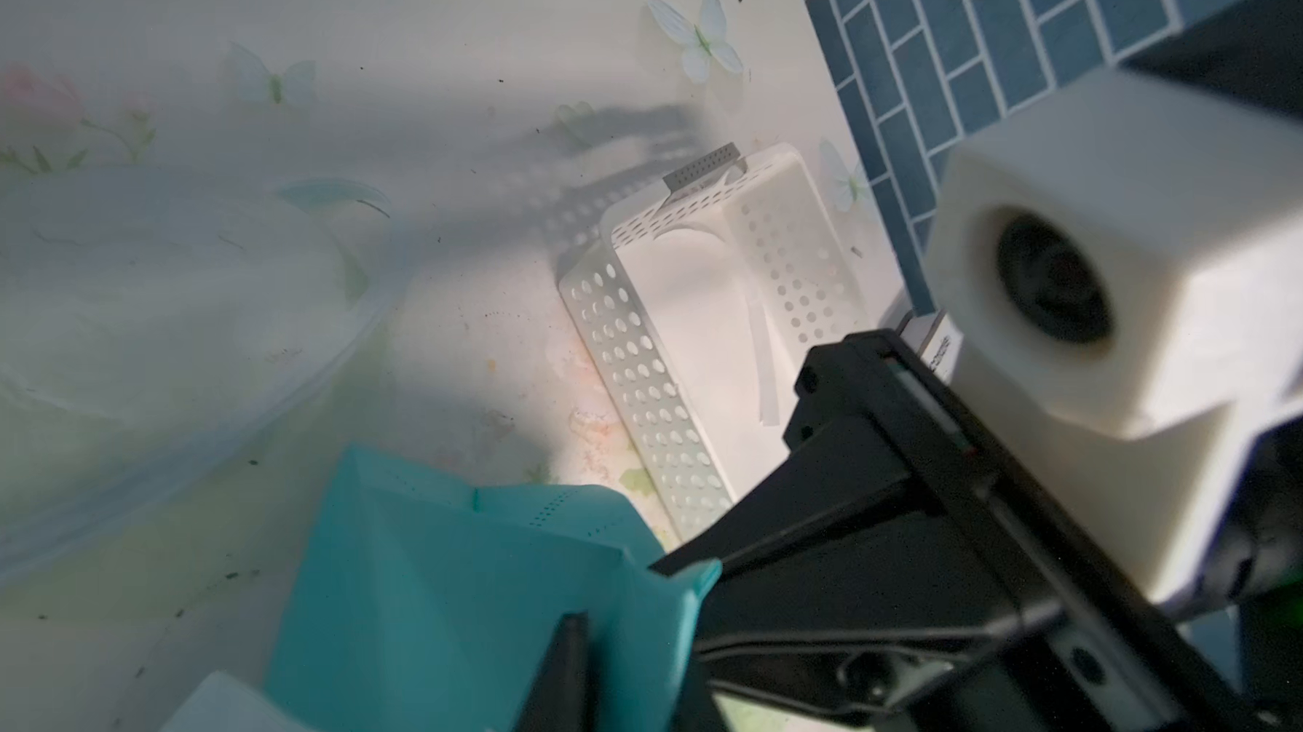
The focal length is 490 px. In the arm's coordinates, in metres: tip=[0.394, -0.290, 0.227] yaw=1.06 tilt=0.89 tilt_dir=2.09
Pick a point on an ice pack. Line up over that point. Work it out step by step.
Ice pack: at (132, 327)
Going straight down, the gripper lands at: (411, 529)
Error right in the image ≈ -0.129 m
Error up in the image ≈ 0.088 m
Image right, in the arm's axes = (cos(yaw), sin(yaw)) = (cos(1.06), sin(1.06)) = (0.489, 0.872)
Image up, in the arm's axes = (-sin(yaw), cos(yaw)) = (-0.872, 0.489)
Move = error right × image right + error up × image up = -0.129 × (0.489, 0.872) + 0.088 × (-0.872, 0.489) = (-0.140, -0.069) m
Goal = tip + move = (0.394, -0.290) + (-0.140, -0.069) = (0.254, -0.359) m
Length of the move = √((-0.140)² + (-0.069)²) = 0.156 m
Lined up to begin with (within 0.02 m)? 0.156 ≥ 0.02, so no
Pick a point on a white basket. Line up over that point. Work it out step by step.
White basket: at (617, 343)
Going straight down, the gripper lands at: (411, 529)
Error right in the image ≈ 0.105 m
Error up in the image ≈ 0.103 m
Image right, in the arm's axes = (cos(yaw), sin(yaw)) = (cos(1.06), sin(1.06)) = (0.489, 0.872)
Image up, in the arm's axes = (-sin(yaw), cos(yaw)) = (-0.872, 0.489)
Move = error right × image right + error up × image up = 0.105 × (0.489, 0.872) + 0.103 × (-0.872, 0.489) = (-0.038, 0.142) m
Goal = tip + move = (0.394, -0.290) + (-0.038, 0.142) = (0.356, -0.148) m
Length of the move = √((-0.038)² + 0.142²) = 0.147 m
Lined up to begin with (within 0.02 m)? 0.147 ≥ 0.02, so no
